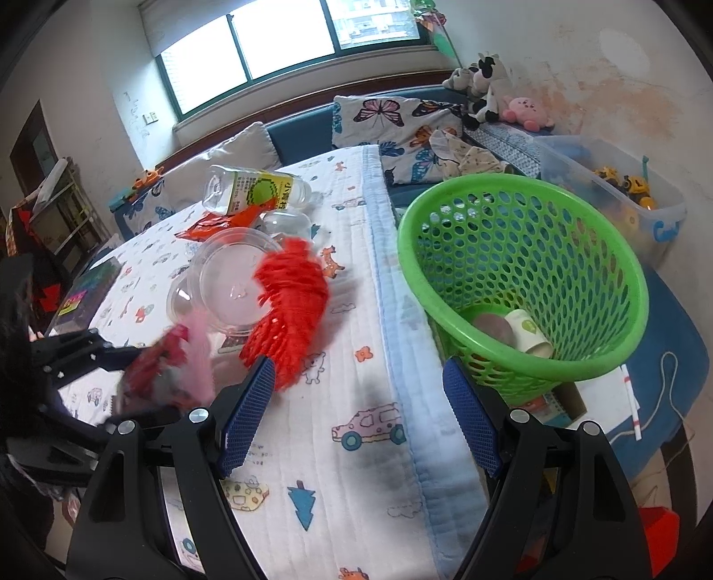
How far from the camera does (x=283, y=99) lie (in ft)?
5.08

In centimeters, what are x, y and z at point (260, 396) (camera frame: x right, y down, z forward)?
(-3.9, 4.2, 9.7)

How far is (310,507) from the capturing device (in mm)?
123

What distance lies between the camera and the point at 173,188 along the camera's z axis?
3.637 ft

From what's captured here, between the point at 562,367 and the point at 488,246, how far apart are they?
10.28 inches

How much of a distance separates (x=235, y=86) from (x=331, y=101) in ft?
3.19

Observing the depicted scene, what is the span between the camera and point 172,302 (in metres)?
0.22

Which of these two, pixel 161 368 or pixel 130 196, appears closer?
pixel 161 368

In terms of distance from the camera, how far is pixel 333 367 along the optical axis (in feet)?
0.63

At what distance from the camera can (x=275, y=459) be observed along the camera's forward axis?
0.490ft

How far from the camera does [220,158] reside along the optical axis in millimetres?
1064

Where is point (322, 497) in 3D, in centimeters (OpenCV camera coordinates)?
(-2.2, 12.4, 12.7)

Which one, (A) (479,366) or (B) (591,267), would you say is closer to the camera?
(A) (479,366)

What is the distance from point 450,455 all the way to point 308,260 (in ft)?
0.56

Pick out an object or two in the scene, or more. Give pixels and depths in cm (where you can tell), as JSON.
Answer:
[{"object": "paper cup", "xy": [528, 333], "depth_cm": 34.0}, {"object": "wrapper", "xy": [170, 375], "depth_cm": 13.7}, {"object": "clear toy bin", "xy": [624, 196]}, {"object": "green basket", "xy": [410, 250], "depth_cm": 23.1}]

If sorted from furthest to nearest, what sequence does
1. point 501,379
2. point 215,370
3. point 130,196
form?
point 130,196 > point 215,370 > point 501,379

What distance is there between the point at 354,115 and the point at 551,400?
1.21 metres

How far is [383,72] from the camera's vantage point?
1478 mm
